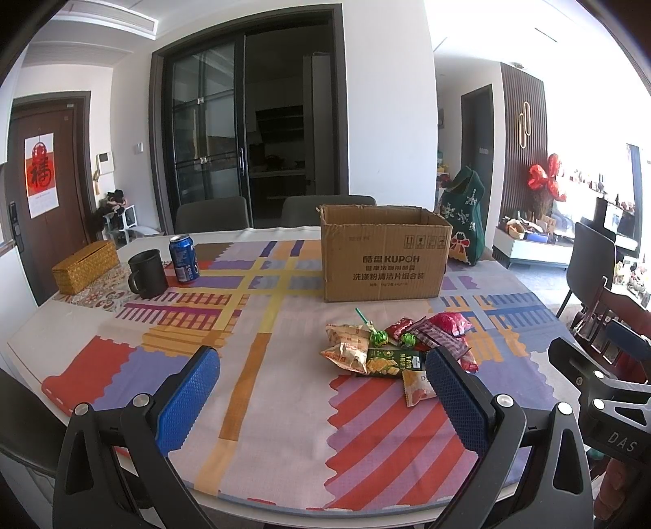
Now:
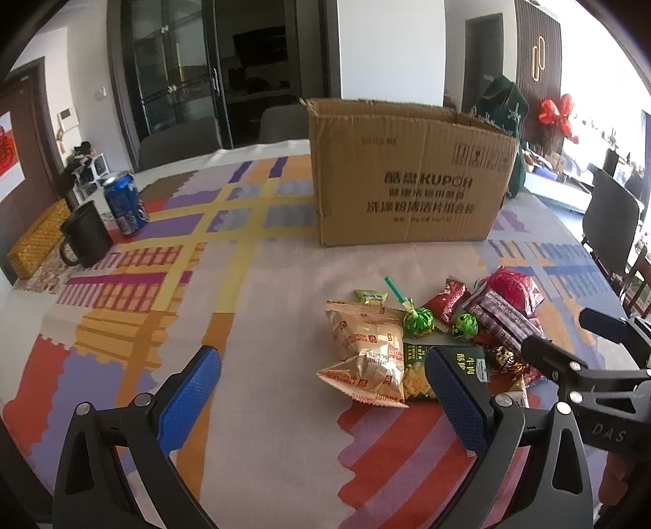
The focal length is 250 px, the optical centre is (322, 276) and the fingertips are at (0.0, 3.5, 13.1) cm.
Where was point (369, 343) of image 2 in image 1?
[346, 340]
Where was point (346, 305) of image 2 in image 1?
[337, 327]
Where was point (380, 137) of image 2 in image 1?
[359, 236]
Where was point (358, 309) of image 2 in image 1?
[344, 329]
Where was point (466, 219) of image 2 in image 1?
[419, 283]
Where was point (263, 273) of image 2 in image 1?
[289, 313]
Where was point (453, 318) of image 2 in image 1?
[400, 336]
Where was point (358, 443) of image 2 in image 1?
[340, 395]
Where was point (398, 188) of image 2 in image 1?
[371, 265]
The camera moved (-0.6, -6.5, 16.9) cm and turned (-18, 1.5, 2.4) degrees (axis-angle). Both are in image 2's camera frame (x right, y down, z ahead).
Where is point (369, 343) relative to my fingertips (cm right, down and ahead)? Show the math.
Match in image 1: (346, 340)
Lens distortion: small
Corrected for the turn = (346, 340) rotated by (18, -1.5, -2.4) degrees = (340, 259)
Parallax in y = 259 - 343 = -84 px
Pixels from centre = 259 - 276 = -17 px
Depth = (focal length * move down - pixels from centre * move ahead) / parallax = (250 * (-6.5) - (-17) * 16.9) / (-84) = (-1625 - (-287.3)) / (-84) = -1337.7 / (-84) = 15.9 cm
Right of the camera ~ 3.1 cm
Down from the camera ~ 4.4 cm
From the fingertips = (right, down, depth) - fingertips = (3.1, 4.4, 15.9) - (0.0, 3.5, 13.1) = (3.1, 0.9, 2.8) cm
Between the fingers? no
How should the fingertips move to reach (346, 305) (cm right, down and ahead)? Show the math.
Match in image 1: (337, 327)
Lens distortion: small
Corrected for the turn = (337, 327) rotated by (18, -1.5, -2.4) degrees = (331, 247)
Parallax in y = 247 - 305 = -58 px
Pixels from centre = 247 - 276 = -29 px
Depth = (focal length * move down - pixels from centre * move ahead) / parallax = (250 * (-6.5) - (-29) * 16.9) / (-58) = (-1625 - (-490.1)) / (-58) = -1134.9 / (-58) = 19.6 cm
Right of the camera = (x - centre x) * depth / focal length = (346 - 322) * 19.6 / 250 = 1.9 cm
Down from the camera = (y - centre y) * depth / focal length = (305 - 276) * 19.6 / 250 = 2.3 cm
From the fingertips = (right, down, depth) - fingertips = (1.9, 2.3, 19.6) - (0.0, 3.5, 13.1) = (1.9, -1.2, 6.5) cm
Between the fingers? no
